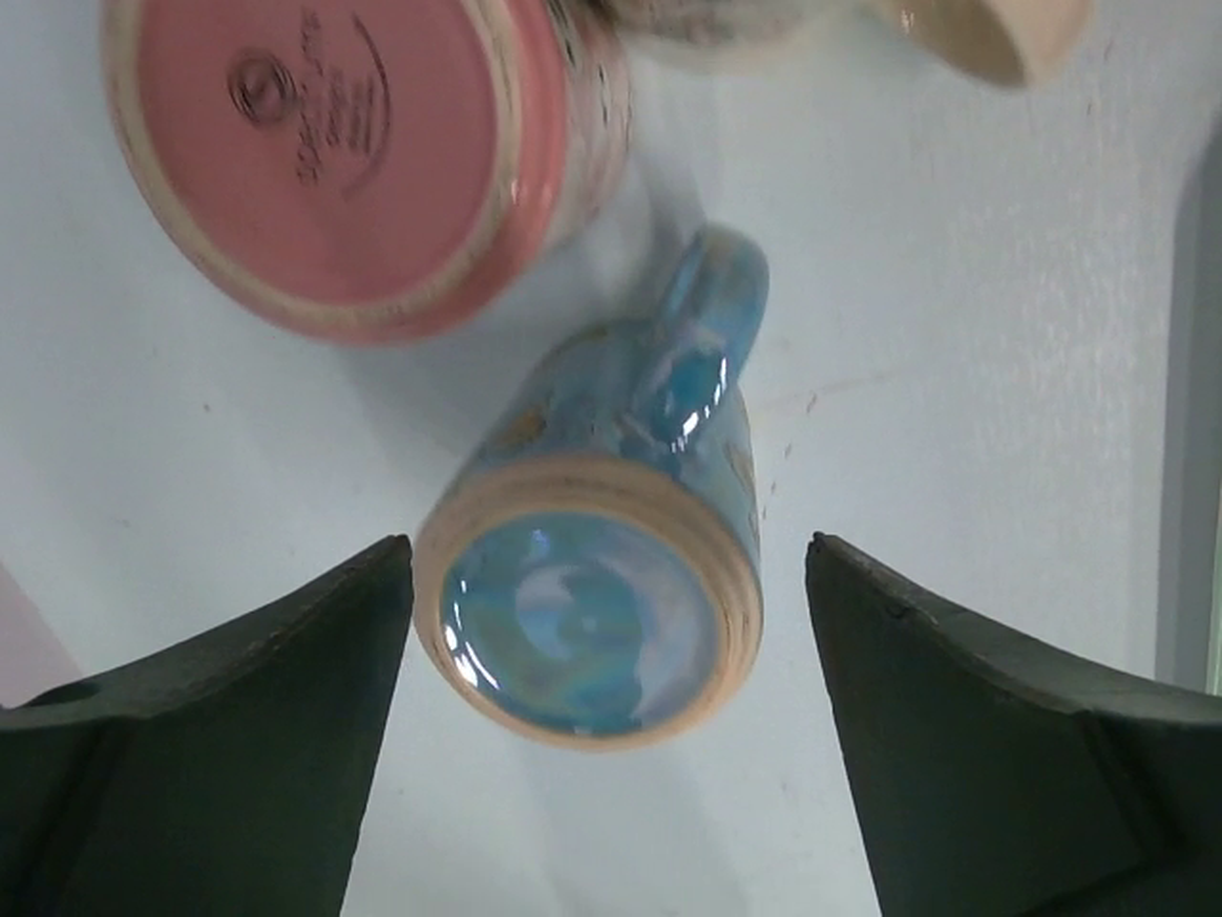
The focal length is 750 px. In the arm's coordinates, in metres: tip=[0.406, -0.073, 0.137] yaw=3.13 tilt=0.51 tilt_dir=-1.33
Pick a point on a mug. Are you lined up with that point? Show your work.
Mug: pixel (592, 602)
Where the gripper would land: (613, 535)
Gap right in the image: about -0.005 m
Gap up in the image: about -0.018 m
Image right, in the arm's axes = (cos(yaw), sin(yaw)) = (cos(3.13), sin(3.13)) = (-1.000, 0.012)
Image up, in the arm's axes = (-sin(yaw), cos(yaw)) = (-0.012, -1.000)
Move = gap right * image right + gap up * image up = -0.005 * (-1.000, 0.012) + (-0.018) * (-0.012, -1.000) = (0.005, 0.018) m
New position = tip + move = (0.406, -0.073) + (0.005, 0.018) = (0.411, -0.055) m
Distance to move = sqrt(0.005^2 + 0.018^2) = 0.019 m
Lined up (within 0.02 m)? 0.019 < 0.02, so yes
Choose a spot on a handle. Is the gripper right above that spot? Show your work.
Handle: pixel (701, 335)
Where the gripper would land: (613, 535)
Gap right in the image: about 0.016 m
Gap up in the image: about 0.037 m
Image right, in the arm's axes = (cos(yaw), sin(yaw)) = (cos(3.13), sin(3.13)) = (-1.000, 0.012)
Image up, in the arm's axes = (-sin(yaw), cos(yaw)) = (-0.012, -1.000)
Move = gap right * image right + gap up * image up = 0.016 * (-1.000, 0.012) + 0.037 * (-0.012, -1.000) = (-0.016, -0.037) m
New position = tip + move = (0.406, -0.073) + (-0.016, -0.037) = (0.390, -0.110) m
Distance to move = sqrt((-0.016)^2 + (-0.037)^2) = 0.040 m
Lined up (within 0.02 m)? 0.040 >= 0.02, so no
